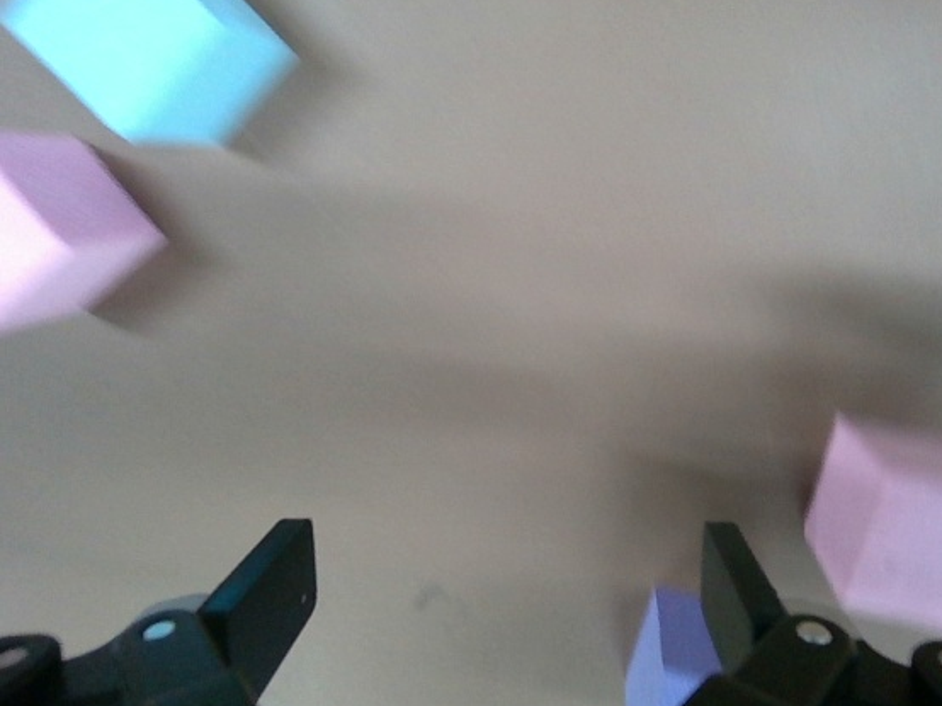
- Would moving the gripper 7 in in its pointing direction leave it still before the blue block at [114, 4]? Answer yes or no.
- No.
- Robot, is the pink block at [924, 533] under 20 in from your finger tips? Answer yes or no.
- Yes.
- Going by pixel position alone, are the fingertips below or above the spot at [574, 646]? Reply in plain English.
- In the photo, the fingertips are above the spot at [574, 646].
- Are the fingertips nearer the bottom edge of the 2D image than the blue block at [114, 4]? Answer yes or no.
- Yes.
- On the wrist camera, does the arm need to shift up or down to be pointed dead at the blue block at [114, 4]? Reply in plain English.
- Per the wrist feed, pointing the jaws at the blue block at [114, 4] needs a move up.
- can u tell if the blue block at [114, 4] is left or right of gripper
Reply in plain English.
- For alignment with the blue block at [114, 4], the direction of travel is left.
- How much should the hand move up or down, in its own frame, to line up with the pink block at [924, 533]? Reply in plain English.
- The TCP, moving up or down in the gripper's own frame to center on the pink block at [924, 533], needs to go 1.3 in down.
